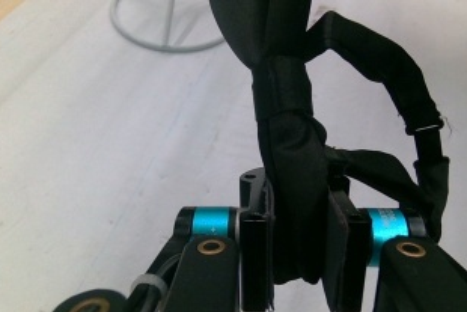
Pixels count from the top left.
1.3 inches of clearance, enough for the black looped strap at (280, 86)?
yes
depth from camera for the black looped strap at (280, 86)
3.1 inches
